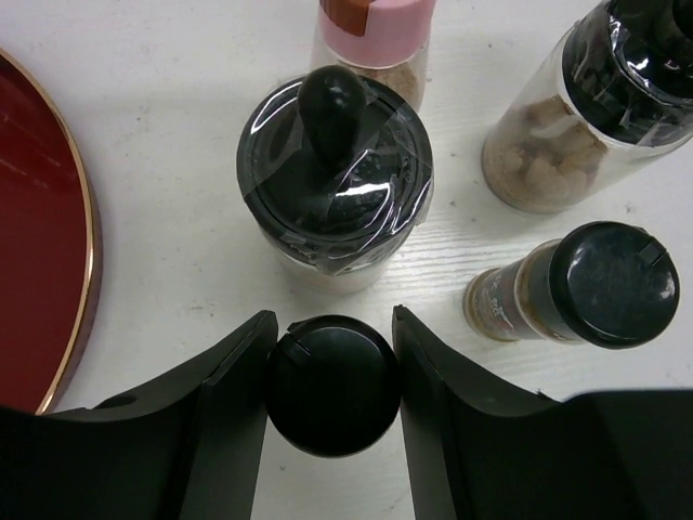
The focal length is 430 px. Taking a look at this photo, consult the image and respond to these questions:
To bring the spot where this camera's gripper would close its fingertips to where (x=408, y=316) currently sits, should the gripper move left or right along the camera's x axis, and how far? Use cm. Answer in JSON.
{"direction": "right", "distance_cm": 2.4}

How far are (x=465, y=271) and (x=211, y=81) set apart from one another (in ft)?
0.62

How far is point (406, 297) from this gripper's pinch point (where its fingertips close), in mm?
94

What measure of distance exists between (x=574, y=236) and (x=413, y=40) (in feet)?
0.32

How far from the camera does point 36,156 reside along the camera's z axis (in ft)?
0.79

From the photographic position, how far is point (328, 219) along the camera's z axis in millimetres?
129

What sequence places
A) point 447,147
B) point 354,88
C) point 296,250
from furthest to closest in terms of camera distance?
1. point 447,147
2. point 296,250
3. point 354,88

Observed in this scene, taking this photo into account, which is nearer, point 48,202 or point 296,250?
point 296,250

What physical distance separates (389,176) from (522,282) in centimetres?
6.9

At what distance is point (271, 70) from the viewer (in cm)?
25.8

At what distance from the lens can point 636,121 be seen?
14.9 centimetres

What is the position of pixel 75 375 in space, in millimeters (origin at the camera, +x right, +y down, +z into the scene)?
(-145, 59, 224)

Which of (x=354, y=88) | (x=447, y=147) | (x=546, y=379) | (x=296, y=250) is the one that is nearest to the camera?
(x=354, y=88)

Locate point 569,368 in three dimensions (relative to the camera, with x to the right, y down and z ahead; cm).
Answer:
(12.0, 5.7, 23.0)

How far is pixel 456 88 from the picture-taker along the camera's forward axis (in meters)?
0.26

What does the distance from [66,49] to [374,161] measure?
24.2cm

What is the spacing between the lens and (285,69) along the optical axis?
0.26 metres

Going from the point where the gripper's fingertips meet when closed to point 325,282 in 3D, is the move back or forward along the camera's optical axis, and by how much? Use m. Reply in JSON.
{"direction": "forward", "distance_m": 0.045}

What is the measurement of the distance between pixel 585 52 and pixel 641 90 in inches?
0.99

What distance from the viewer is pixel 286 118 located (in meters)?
0.13

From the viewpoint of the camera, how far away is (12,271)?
0.23 meters

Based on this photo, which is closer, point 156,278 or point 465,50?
point 156,278

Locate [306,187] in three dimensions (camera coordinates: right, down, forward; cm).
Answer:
(-1.3, -2.3, 13.0)

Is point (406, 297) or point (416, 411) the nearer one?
point (416, 411)

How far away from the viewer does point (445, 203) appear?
0.807 feet

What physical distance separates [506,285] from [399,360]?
0.07m

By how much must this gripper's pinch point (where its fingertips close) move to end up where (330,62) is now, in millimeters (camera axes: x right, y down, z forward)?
(-3, -107, 35)
